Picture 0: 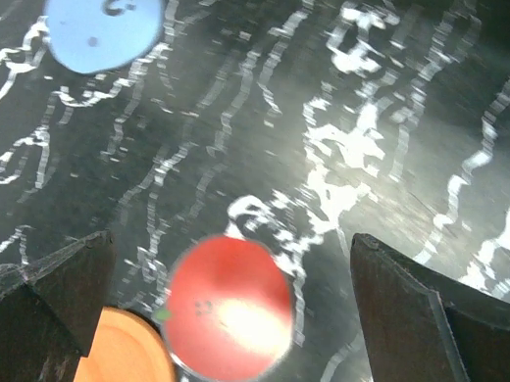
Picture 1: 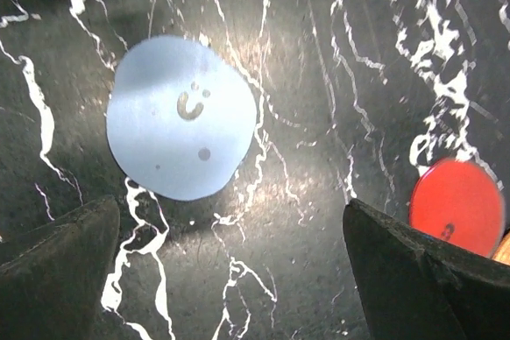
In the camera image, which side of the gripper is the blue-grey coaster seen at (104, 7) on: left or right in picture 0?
left
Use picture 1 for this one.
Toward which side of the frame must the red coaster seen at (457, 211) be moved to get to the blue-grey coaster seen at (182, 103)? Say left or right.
left
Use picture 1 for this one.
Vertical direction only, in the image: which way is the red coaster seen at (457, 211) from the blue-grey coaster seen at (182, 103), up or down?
down
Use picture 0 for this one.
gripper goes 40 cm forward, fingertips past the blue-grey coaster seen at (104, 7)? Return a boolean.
true
